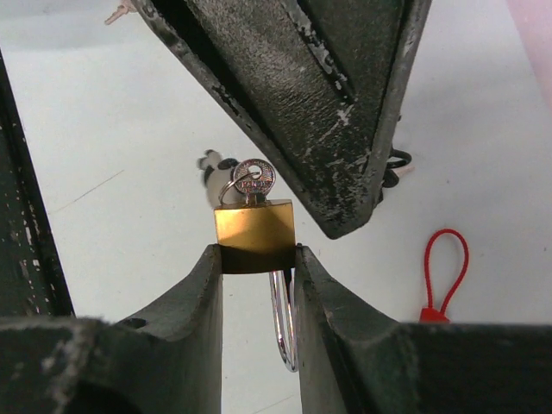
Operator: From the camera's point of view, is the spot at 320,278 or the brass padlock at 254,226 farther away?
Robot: The brass padlock at 254,226, I'd say.
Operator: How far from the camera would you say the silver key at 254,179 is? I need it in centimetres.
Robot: 14 cm, roughly.
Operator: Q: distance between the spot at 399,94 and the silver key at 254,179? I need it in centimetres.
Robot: Roughly 7 cm in a straight line.
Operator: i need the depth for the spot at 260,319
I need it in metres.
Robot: It's 0.37 m away.
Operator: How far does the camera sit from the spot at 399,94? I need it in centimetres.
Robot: Somewhere near 8 cm.
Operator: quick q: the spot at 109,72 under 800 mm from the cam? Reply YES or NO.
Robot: YES
